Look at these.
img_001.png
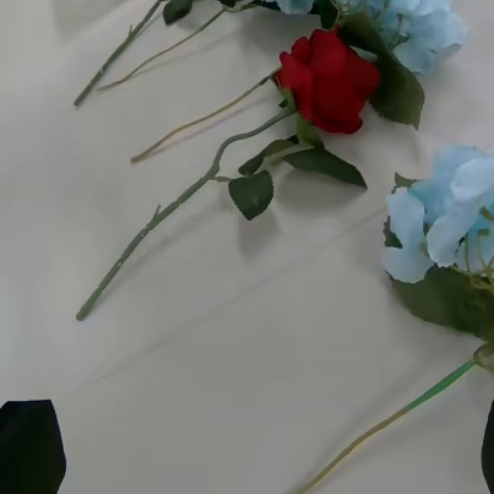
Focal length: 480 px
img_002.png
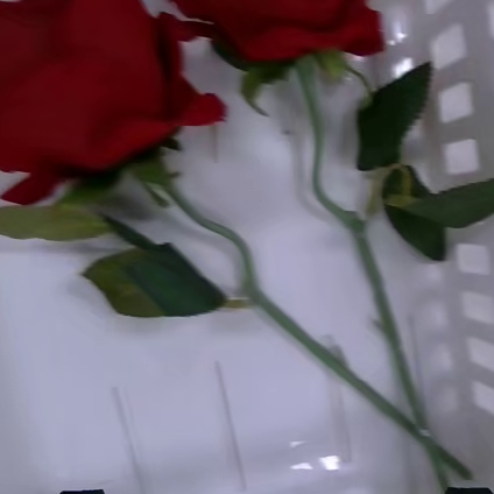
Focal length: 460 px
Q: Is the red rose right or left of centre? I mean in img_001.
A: Right
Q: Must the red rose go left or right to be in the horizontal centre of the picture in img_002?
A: Right
